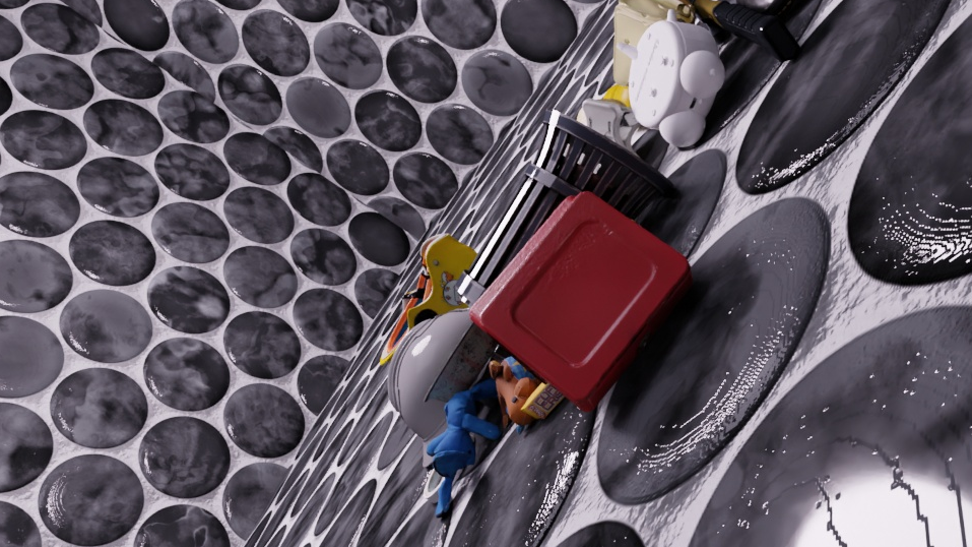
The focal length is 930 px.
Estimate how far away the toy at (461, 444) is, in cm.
106.2
